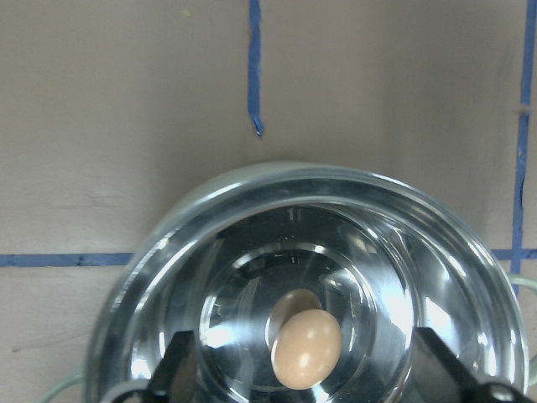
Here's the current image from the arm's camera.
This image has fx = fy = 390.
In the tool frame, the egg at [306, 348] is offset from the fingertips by 1 cm to the right, 5 cm down and 10 cm forward.
